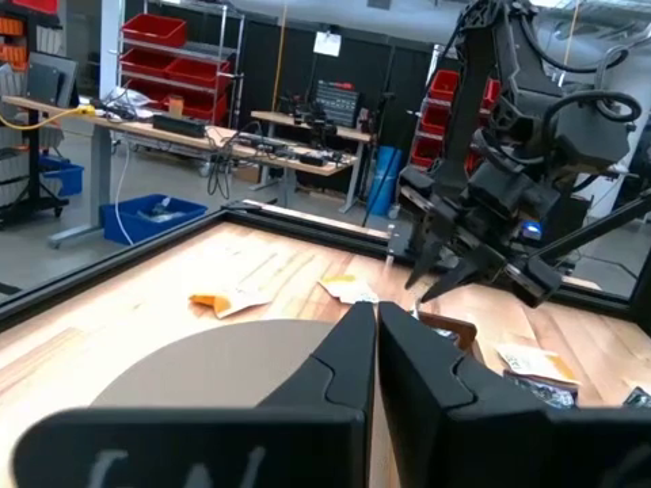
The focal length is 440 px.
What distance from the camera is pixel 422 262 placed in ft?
1.376

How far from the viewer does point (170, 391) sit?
0.351 m

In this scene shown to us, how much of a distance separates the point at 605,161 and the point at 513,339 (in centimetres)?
28.1

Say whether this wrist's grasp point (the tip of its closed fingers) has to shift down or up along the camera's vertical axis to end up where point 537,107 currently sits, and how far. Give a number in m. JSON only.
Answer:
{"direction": "up", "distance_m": 0.159}

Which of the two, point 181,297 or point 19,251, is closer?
point 181,297

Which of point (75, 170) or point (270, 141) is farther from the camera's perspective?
point (75, 170)

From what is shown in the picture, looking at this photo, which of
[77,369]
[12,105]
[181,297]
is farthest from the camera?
[12,105]

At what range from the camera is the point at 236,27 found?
15.154 ft

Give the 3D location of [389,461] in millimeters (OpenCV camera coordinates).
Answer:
(47, 160, 319)

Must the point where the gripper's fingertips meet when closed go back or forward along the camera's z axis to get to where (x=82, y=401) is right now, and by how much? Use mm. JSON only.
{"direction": "forward", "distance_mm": 215}

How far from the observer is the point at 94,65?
4.988 metres

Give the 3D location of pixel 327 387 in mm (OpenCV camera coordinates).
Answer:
(0, 21, 64)

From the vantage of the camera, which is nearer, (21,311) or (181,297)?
(21,311)

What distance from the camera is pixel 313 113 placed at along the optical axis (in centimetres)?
288.0

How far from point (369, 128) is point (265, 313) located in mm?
3948

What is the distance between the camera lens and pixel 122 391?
1.121 feet

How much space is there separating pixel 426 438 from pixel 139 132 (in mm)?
2349

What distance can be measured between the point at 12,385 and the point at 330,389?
14.16 inches

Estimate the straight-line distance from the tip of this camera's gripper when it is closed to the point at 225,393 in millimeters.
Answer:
289

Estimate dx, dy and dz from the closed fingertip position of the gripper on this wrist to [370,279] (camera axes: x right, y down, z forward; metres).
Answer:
(0.056, 0.034, 0.555)

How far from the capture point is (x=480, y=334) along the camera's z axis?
56.0 cm

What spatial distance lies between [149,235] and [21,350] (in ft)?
7.726

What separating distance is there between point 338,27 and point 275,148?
9.532ft

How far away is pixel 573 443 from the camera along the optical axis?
34 mm

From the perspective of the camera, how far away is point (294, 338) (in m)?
0.465

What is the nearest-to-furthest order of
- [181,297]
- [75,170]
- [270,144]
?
[181,297], [270,144], [75,170]

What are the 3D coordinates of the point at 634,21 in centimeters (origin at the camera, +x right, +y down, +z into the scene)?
(294.7, -213.1, 408.8)
